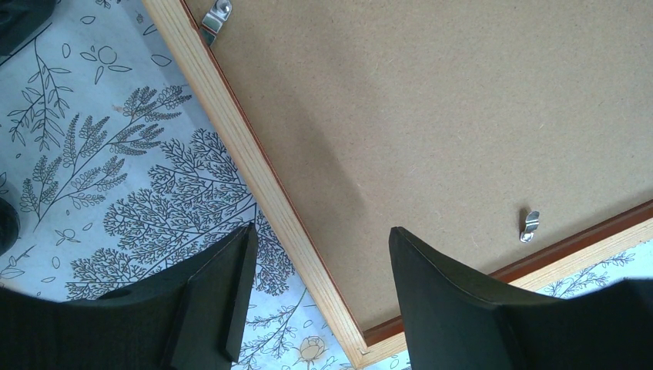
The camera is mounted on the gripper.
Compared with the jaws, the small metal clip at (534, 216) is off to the right.
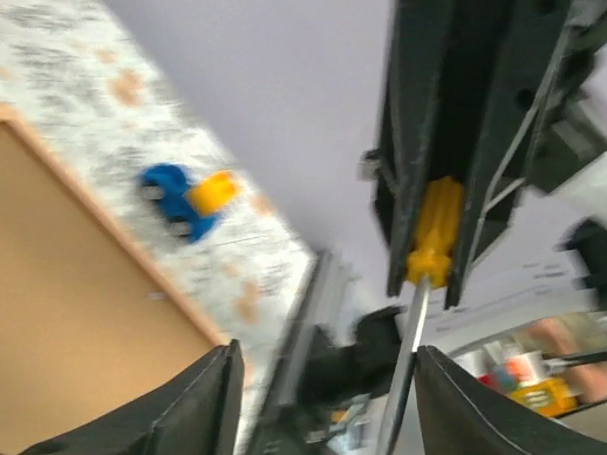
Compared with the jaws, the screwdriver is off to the right.
